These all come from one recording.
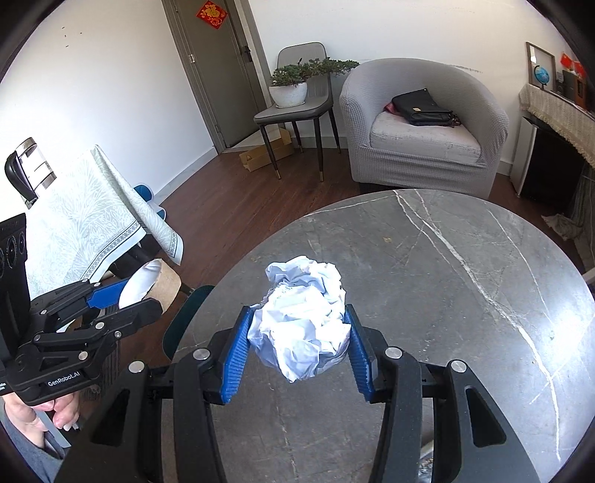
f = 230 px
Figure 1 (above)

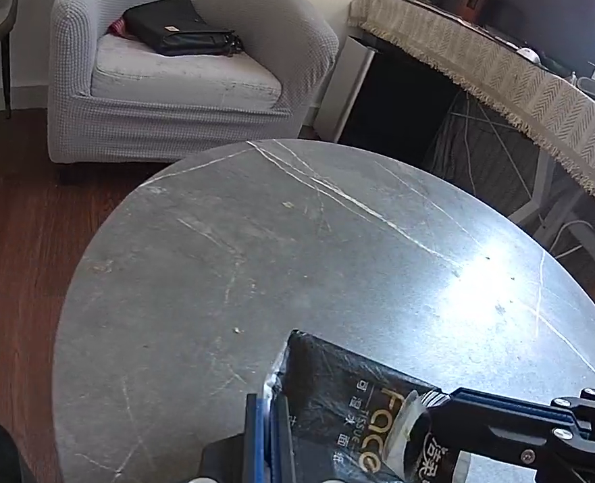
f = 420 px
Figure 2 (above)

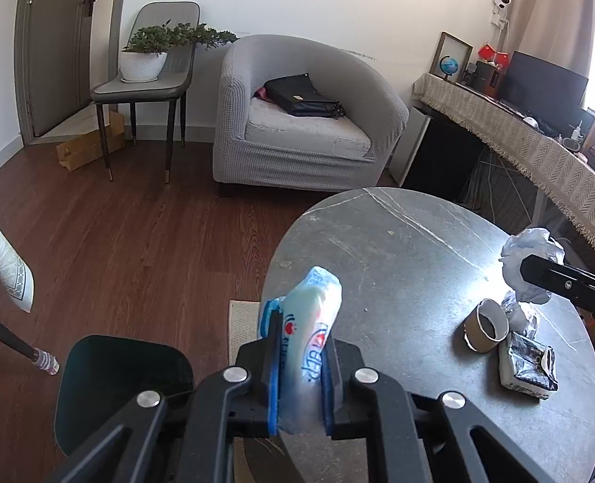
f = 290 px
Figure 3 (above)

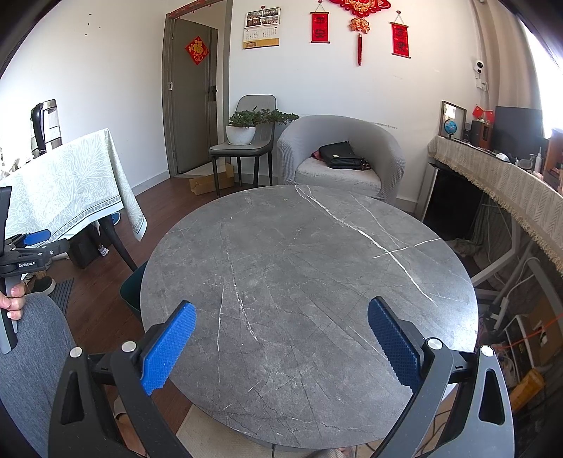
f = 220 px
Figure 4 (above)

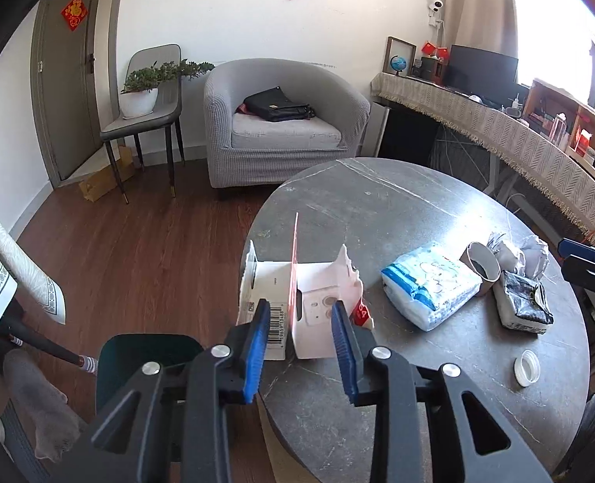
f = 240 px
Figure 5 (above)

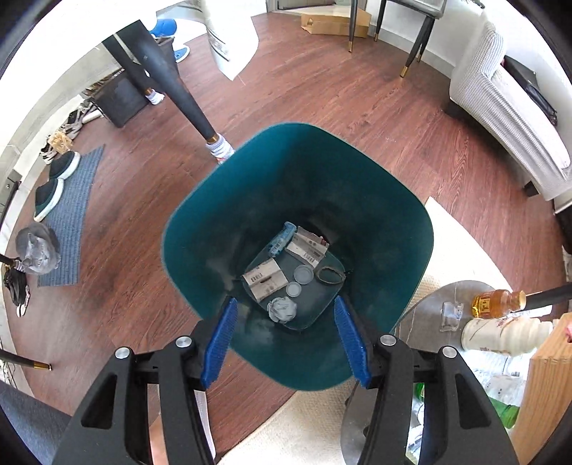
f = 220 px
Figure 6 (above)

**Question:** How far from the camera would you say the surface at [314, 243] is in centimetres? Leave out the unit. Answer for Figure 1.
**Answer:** 23.4

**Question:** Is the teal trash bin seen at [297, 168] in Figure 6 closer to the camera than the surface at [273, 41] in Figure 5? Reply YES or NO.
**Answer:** YES

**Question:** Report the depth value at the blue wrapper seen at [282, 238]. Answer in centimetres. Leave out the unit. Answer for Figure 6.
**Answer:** 42.4

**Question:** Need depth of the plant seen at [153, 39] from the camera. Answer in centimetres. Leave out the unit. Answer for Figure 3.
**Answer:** 79.2

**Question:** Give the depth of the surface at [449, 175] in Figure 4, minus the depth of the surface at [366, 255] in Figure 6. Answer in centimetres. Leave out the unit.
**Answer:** 74.6

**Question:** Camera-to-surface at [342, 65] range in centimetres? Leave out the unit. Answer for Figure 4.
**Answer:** 118.0

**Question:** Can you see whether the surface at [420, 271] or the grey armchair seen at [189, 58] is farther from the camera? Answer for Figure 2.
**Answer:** grey armchair seen at [189, 58]

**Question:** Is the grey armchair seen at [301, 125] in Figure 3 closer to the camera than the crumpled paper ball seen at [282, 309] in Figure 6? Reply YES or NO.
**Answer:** NO

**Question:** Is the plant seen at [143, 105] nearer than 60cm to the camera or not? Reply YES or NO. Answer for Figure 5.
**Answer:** NO

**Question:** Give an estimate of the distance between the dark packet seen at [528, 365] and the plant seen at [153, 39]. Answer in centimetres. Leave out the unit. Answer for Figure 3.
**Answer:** 131.4

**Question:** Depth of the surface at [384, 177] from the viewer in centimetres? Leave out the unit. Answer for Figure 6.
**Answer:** 20.9

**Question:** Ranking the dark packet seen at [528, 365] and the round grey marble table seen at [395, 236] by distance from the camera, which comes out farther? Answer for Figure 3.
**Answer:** round grey marble table

